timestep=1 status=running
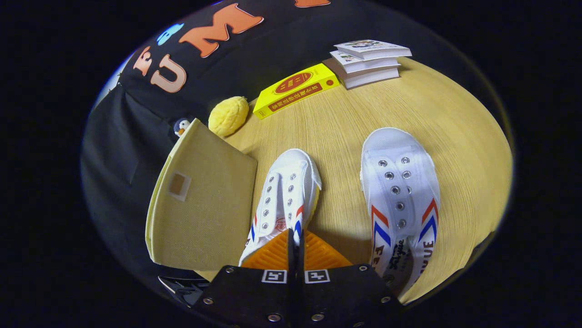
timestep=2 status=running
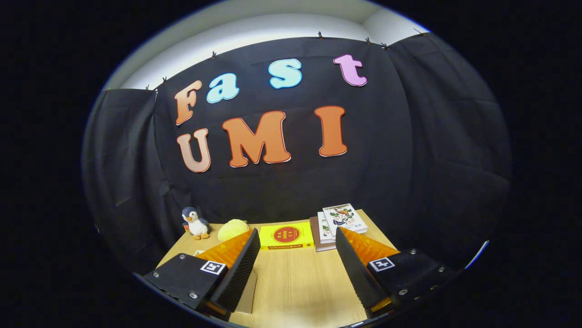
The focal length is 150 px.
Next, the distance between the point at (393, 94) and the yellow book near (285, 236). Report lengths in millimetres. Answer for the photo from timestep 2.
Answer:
About 1119 mm.
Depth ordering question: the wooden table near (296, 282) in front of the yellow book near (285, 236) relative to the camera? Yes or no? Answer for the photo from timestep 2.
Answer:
yes
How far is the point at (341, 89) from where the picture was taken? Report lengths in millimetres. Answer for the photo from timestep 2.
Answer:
Roughly 714 mm from the viewpoint.
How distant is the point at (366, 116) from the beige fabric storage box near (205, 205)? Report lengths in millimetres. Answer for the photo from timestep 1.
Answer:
Around 306 mm, point to point.
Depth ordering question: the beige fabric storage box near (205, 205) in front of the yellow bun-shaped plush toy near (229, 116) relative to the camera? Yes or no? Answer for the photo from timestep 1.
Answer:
yes
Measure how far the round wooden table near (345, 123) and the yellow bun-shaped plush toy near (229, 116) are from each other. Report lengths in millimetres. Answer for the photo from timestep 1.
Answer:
The distance is about 370 mm.
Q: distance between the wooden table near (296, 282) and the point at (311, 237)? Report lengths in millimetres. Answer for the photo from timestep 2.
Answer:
I get 259 mm.
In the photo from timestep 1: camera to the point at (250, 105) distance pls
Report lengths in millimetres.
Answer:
Approximately 590 mm.
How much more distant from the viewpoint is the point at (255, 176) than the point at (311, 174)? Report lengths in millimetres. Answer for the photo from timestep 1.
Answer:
It's 125 mm deeper.
